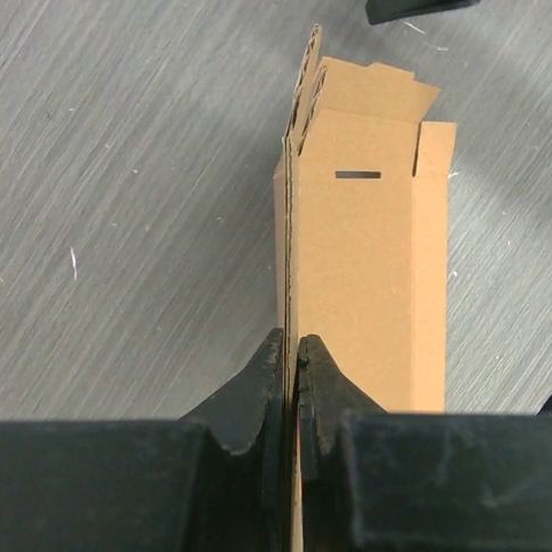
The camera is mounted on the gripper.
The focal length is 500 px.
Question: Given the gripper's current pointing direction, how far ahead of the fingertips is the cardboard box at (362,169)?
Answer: That'd be 15.1 centimetres.

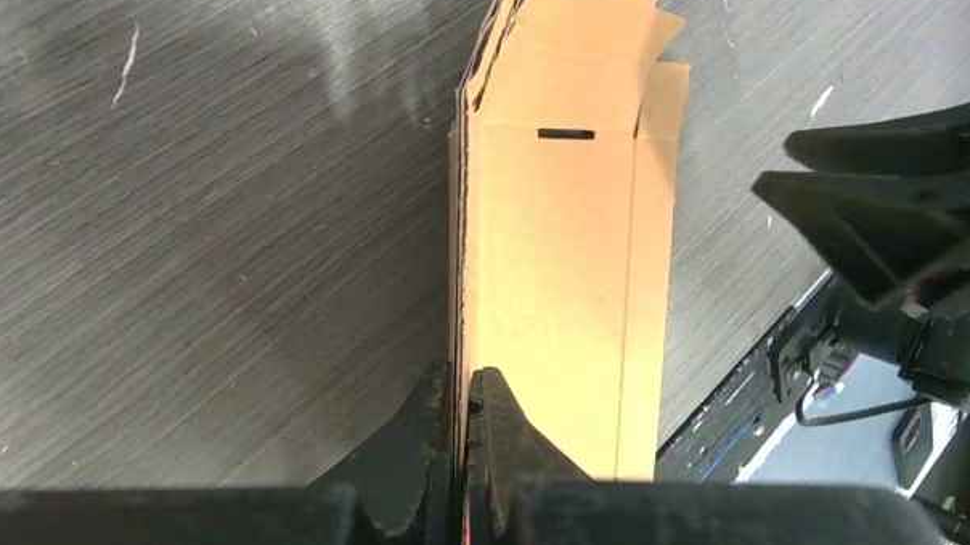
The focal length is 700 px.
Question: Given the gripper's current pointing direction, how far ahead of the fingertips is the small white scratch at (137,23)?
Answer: That'd be 11.2 centimetres.

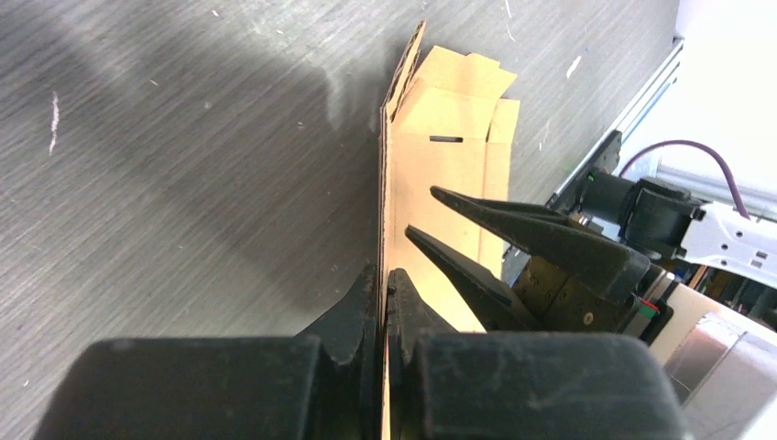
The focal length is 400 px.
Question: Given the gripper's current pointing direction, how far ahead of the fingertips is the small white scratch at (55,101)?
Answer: That'd be 5.6 centimetres.

